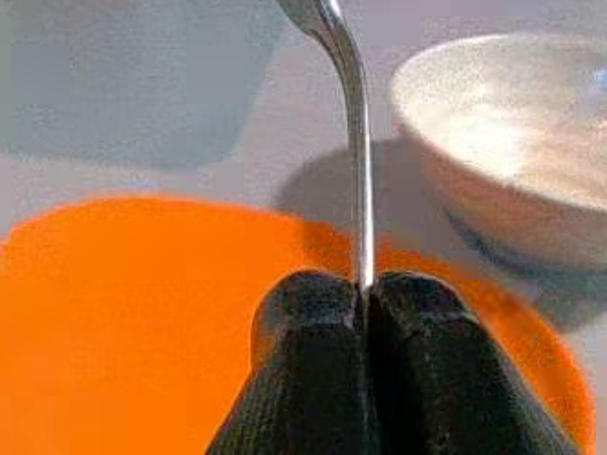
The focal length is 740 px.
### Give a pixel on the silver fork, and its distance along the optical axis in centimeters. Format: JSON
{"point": [331, 15], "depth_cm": 11.3}

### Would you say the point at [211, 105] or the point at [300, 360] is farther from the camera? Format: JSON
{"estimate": "point at [211, 105]"}

